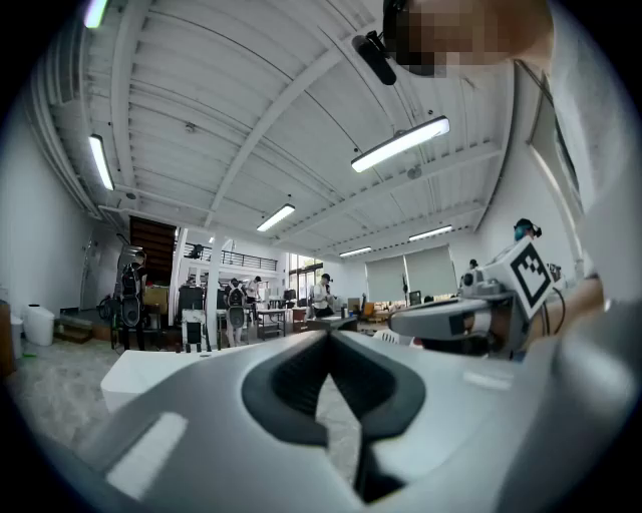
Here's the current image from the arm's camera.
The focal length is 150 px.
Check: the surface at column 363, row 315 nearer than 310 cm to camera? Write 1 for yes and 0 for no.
0
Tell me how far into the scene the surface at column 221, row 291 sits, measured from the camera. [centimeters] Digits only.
314.8
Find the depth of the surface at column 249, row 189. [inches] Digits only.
88.7
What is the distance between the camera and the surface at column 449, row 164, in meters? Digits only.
1.544
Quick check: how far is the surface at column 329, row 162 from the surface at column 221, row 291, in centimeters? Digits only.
354.2
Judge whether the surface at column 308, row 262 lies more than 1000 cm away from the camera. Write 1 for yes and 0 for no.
0
